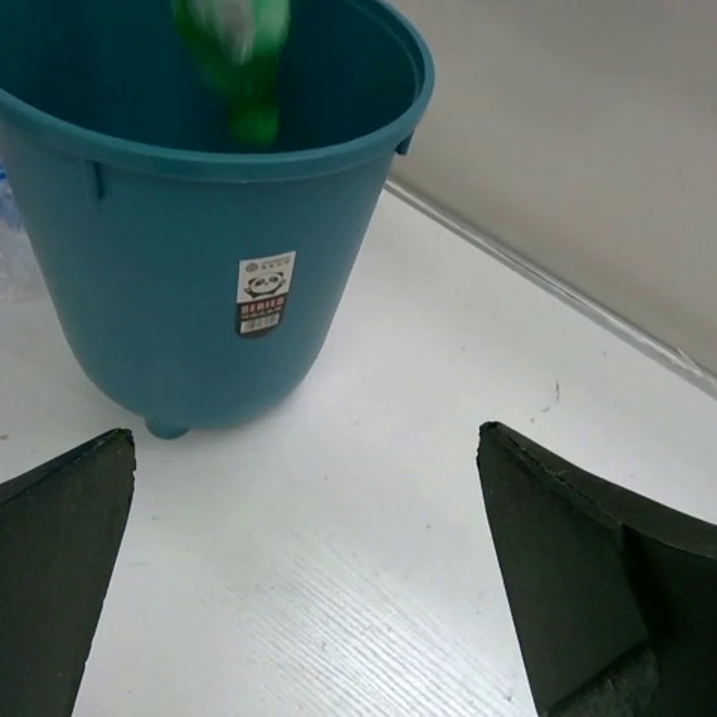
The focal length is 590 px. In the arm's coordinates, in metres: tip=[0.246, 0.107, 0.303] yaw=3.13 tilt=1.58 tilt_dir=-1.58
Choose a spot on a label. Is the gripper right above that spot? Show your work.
Label: at (262, 277)
Where the gripper would land: (232, 690)
Offset right in the image ≈ -0.012 m (as if seen from straight overhead; perspective puts the point's pixel right of the landing spot)
Offset up in the image ≈ 0.151 m
Image right, in the arm's axes = (cos(yaw), sin(yaw)) = (cos(3.13), sin(3.13)) = (-1.000, 0.012)
Image up, in the arm's axes = (-sin(yaw), cos(yaw)) = (-0.012, -1.000)
Move = offset right × image right + offset up × image up = -0.012 × (-1.000, 0.012) + 0.151 × (-0.012, -1.000) = (0.010, -0.151) m
Target = tip + move = (0.246, 0.107) + (0.010, -0.151) = (0.256, -0.044) m
Length of the move = √(0.010² + (-0.151)²) = 0.151 m
Lined up (within 0.02 m)? 0.151 ≥ 0.02, so no
